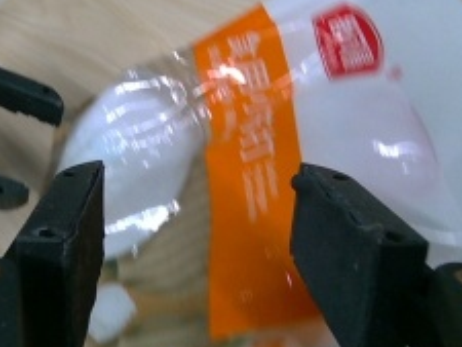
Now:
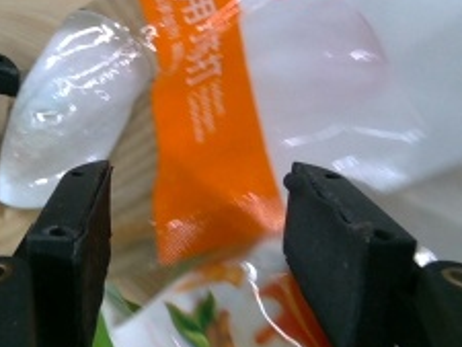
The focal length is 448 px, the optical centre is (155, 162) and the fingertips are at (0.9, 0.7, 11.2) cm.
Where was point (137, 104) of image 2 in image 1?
[192, 172]
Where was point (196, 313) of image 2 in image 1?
out of view
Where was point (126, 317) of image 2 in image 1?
out of view
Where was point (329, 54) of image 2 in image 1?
[382, 146]
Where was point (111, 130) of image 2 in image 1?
[165, 193]
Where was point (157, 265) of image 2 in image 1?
[213, 340]
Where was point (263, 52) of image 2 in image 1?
[317, 135]
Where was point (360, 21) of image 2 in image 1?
[413, 116]
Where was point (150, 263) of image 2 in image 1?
[206, 337]
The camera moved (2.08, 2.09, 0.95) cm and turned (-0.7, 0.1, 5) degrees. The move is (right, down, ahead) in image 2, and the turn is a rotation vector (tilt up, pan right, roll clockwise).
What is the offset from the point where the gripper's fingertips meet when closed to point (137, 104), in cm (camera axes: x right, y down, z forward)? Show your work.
Match in image 1: (192, 172)
Lens distortion: small
With the camera's turn undone = (192, 172) rotated by (0.7, -0.1, -5) degrees = (192, 163)
Parallax in y = 163 − 104 = 59 px
Pixels from centre = 163 − 162 = 1 px
Depth = (focal length × move down − pixels from centre × move ahead) / parallax = (448 × 2.09 − 1 × 0.95) / 59 = (936.32 − 0.95) / 59 = 935.37 / 59 = 15.9 cm
Right of the camera = (x − centre x) × depth / focal length = (137 − 155) × 15.9 / 448 = -0.6 cm
Down from the camera = (y − centre y) × depth / focal length = (104 − 162) × 15.9 / 448 = -2.1 cm
From the fingertips = (right, down, depth) − fingertips = (-0.6, -2.1, 15.9) − (0.9, 0.7, 11.2) = (-1.5, -2.8, 4.7) cm
Between the fingers? no
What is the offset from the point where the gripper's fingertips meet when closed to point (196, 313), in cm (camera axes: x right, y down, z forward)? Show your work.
Match in image 1: out of view, so can't triangulate
Estimated depth ≈ 10.9 cm
Right of the camera = (x − centre x) × depth / focal length = (196 − 155) × 10.9 / 448 = 1.0 cm
Down from the camera = (y − centre y) × depth / focal length = (313 − 162) × 10.9 / 448 = 3.7 cm
From the fingertips = (right, down, depth) − fingertips = (1.0, 3.7, 10.9) − (0.9, 0.7, 11.2) = (0.1, 3.0, -0.3) cm
Between the fingers? no
